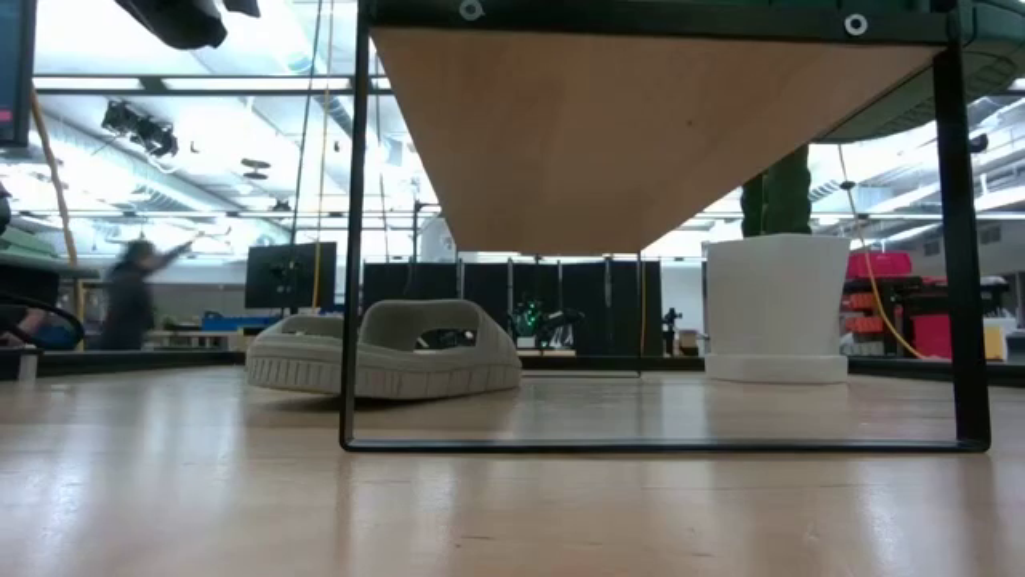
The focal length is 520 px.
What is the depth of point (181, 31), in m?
0.43
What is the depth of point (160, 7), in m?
0.40
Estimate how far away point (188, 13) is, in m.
0.42
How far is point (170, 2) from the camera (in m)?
0.40
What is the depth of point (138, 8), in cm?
40.8
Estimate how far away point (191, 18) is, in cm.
42.4
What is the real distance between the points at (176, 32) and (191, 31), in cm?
1.1
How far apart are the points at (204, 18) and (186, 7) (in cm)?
2.4
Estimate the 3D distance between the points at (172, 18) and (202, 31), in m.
0.03
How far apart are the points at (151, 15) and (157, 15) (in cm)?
0.6
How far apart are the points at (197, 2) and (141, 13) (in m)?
0.04
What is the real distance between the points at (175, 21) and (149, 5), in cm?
2.2
